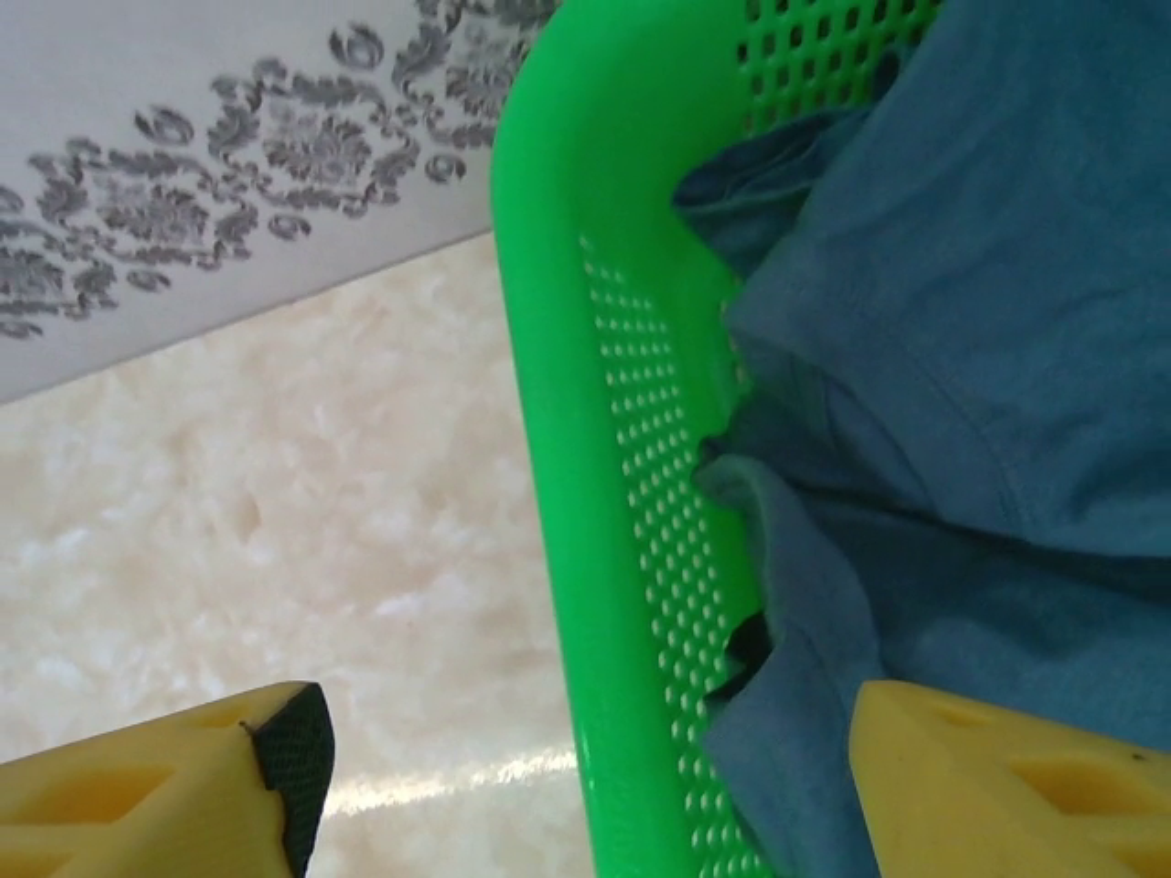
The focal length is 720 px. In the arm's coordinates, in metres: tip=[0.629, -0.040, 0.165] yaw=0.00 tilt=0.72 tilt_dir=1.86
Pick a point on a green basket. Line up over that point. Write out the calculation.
Green basket: at (632, 90)
Where the gripper would land: (653, 683)
Error right in the picture: about -0.002 m
Error up in the picture: about 0.141 m
Picture right, in the arm's axes = (cos(yaw), sin(yaw)) = (cos(0.00), sin(0.00)) = (1.000, 0.000)
Picture up, in the arm's axes = (-sin(yaw), cos(yaw)) = (0.000, 1.000)
Move = error right * picture right + error up * picture up = -0.002 * (1.000, 0.000) + 0.141 * (0.000, 1.000) = (-0.002, 0.141) m
New position = tip + move = (0.629, -0.040) + (-0.002, 0.141) = (0.627, 0.101) m
Length of the move = sqrt((-0.002)^2 + 0.141^2) = 0.141 m
Lined up before moving (within 0.02 m)? 0.141 >= 0.02, so no
